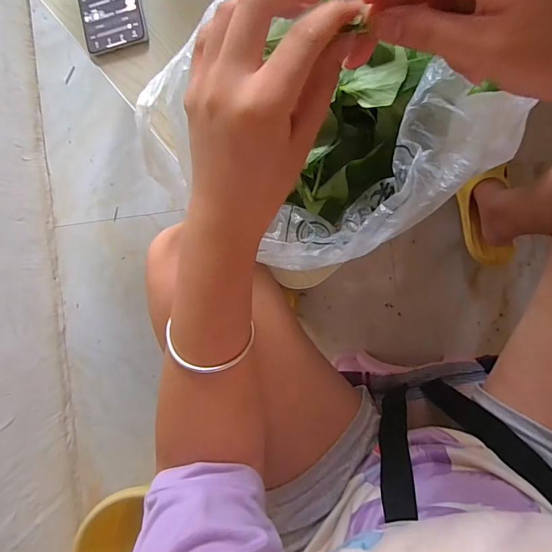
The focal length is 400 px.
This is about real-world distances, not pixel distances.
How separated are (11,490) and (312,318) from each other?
0.65 metres

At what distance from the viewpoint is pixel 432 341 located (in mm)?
828

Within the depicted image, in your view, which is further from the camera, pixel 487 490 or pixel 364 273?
pixel 364 273

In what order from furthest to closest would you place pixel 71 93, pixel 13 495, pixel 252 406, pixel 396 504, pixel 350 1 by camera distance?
pixel 71 93, pixel 13 495, pixel 396 504, pixel 252 406, pixel 350 1

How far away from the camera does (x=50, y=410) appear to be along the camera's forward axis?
0.90 meters

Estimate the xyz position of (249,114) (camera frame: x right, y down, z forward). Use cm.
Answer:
(-1.2, -7.7, 17.8)

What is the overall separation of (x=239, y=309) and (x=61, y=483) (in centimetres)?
87.6

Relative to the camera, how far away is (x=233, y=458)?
330 millimetres

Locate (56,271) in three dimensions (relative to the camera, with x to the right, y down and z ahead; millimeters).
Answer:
(-514, -16, 932)

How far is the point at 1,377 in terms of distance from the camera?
78.1 centimetres

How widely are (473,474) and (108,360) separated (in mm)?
801

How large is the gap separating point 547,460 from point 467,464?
7.6 cm

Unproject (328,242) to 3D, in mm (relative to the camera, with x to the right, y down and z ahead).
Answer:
(39, -27, 291)

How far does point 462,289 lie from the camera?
0.81 metres

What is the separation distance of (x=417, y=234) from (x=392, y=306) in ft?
0.52

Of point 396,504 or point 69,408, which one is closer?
point 396,504

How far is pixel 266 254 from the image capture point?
310mm

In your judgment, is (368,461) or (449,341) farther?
(449,341)

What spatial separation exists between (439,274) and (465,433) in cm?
43.6

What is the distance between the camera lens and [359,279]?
842 millimetres

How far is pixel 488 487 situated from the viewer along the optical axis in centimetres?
37.7

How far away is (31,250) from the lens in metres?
0.87

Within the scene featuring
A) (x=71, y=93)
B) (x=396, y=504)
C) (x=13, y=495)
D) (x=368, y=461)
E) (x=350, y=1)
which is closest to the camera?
(x=350, y=1)
